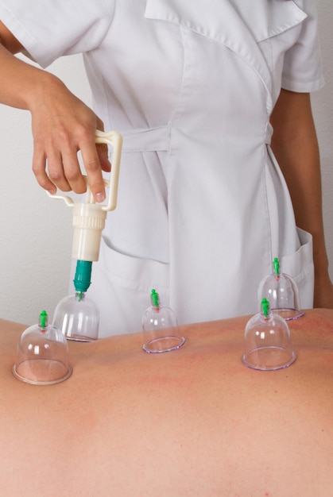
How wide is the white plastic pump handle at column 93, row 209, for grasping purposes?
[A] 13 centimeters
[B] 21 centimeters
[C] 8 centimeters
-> [C] 8 centimeters
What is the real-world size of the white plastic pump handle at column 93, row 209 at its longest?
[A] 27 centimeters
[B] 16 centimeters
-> [B] 16 centimeters
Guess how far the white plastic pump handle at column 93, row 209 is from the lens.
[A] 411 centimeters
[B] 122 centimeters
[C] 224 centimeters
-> [B] 122 centimeters
